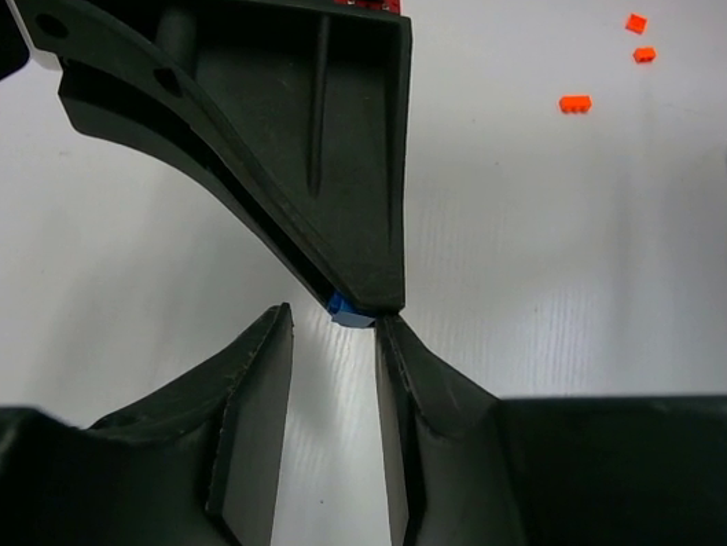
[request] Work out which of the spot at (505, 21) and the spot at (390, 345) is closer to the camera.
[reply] the spot at (390, 345)
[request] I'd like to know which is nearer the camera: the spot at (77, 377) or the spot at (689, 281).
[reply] the spot at (77, 377)
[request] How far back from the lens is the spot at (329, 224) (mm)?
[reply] around 136 mm
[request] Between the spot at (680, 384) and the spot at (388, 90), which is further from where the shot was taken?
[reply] the spot at (680, 384)
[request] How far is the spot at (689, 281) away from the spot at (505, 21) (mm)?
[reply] around 269 mm
